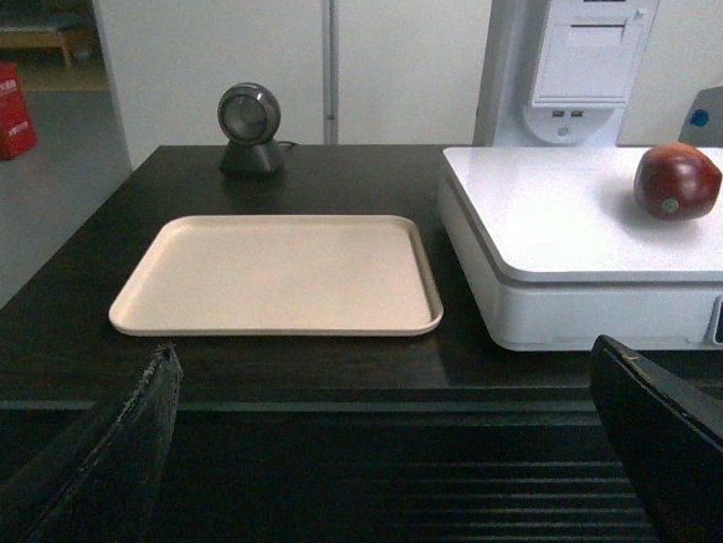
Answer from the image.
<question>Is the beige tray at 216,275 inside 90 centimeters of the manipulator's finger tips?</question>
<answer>yes</answer>
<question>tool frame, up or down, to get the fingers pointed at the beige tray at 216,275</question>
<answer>down</answer>
